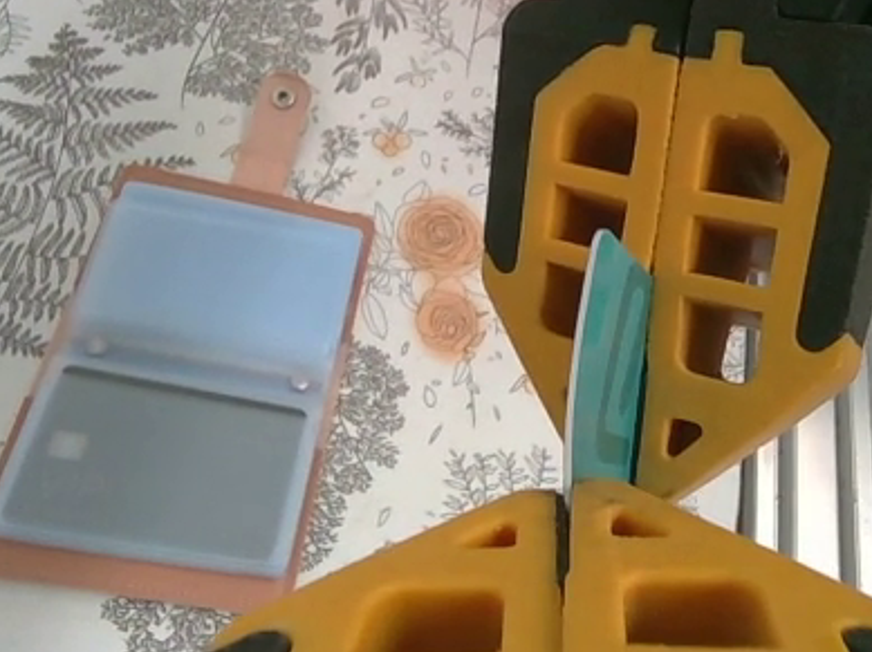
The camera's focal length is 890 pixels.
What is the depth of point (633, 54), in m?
0.115
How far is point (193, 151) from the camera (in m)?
0.377
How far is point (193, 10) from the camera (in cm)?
41.4
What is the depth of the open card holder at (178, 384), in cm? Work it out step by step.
Physical size ≈ 10.0 cm
Opposite edges: (68, 309), (338, 372)
Size in the image = √((338 - 68)² + (372 - 309)²) = 277 px
Distance from the camera = focal length · physical size / size in the image = 890 · 10.0 / 277 = 32.1 cm
